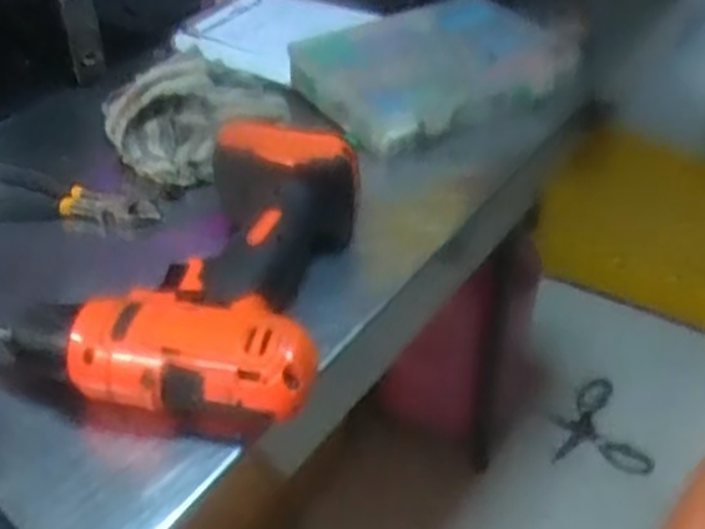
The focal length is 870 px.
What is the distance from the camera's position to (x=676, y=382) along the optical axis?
143.2 centimetres

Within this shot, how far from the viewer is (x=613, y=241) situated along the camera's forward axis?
5.444 feet

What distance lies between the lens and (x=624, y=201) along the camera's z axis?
166.6 cm

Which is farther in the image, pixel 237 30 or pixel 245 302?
pixel 237 30

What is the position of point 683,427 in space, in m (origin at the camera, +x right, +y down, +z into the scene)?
(0.500, 0.244, 1.357)

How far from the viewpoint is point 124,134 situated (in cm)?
58.2

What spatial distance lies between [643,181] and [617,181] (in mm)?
58

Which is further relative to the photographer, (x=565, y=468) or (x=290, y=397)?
(x=565, y=468)

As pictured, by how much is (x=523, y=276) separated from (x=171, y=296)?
0.93m

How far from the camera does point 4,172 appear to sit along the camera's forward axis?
1.919ft

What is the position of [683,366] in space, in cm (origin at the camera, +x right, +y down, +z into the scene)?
(54.2, 16.5, 146.0)

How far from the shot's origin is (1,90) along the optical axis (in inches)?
24.86

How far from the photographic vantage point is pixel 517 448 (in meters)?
1.34

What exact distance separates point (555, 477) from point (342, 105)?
2.879ft

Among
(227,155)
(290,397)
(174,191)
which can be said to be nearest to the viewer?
(290,397)

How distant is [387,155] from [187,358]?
0.841 ft

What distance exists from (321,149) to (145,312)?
142mm

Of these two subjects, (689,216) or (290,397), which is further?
(689,216)

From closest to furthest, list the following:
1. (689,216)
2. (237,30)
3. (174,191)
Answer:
(174,191) → (237,30) → (689,216)

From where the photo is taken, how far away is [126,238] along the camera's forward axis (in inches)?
21.44

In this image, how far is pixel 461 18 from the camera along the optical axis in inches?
27.01

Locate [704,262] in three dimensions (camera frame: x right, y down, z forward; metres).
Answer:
(0.678, -0.005, 1.698)

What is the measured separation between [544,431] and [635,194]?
0.55 meters
